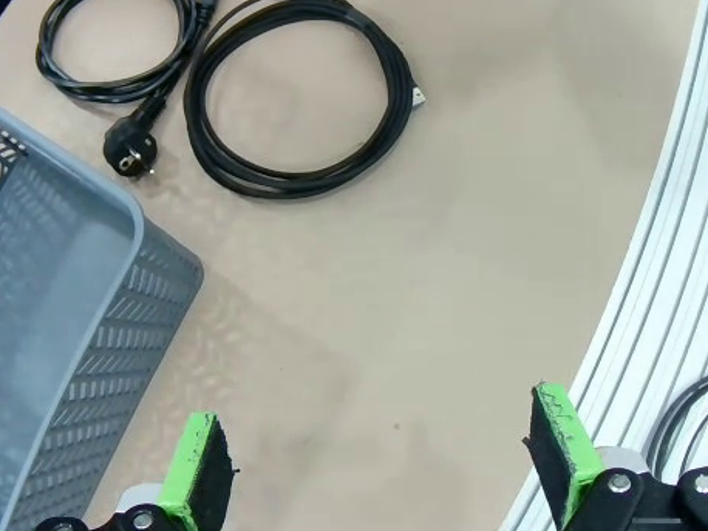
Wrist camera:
Find out if the point at column 95, row 496 is farther than 500 mm from the camera
[A] No [B] Yes
A
Please report the distance between the lens and the point at column 272, row 19.
[A] 205 mm [B] 407 mm [C] 810 mm [D] 1610 mm
B
Tell me the distance from the viewpoint to the point at column 228, row 368.
[A] 373 mm [B] 799 mm [C] 546 mm
A
Where along the depth axis is the point at column 5, row 54, counting from the camera?
[A] 426 mm [B] 692 mm [C] 1124 mm [D] 262 mm
A
If you stretched a string from the point at column 5, row 54 straight to the point at column 228, row 368, how long would it be?
[A] 576 mm [B] 915 mm [C] 362 mm [D] 228 mm
C
